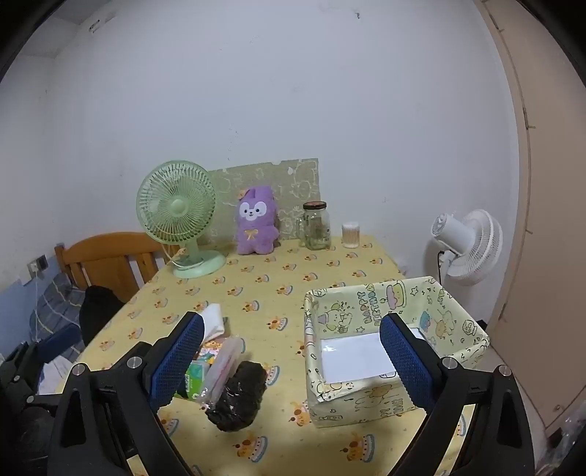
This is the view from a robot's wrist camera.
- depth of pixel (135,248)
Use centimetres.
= 79.0
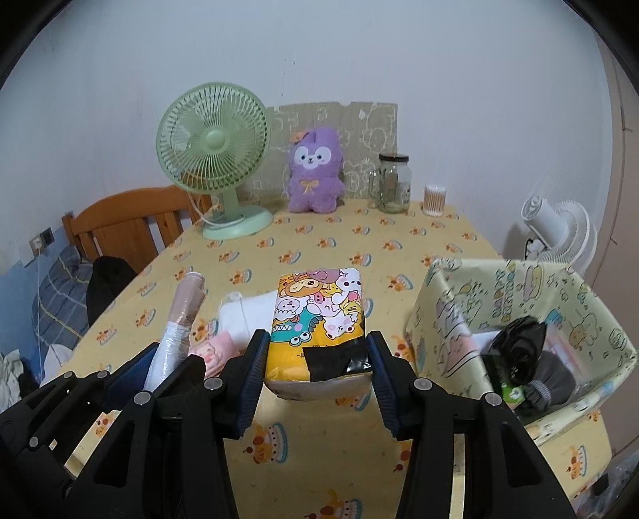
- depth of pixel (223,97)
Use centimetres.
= 32.4
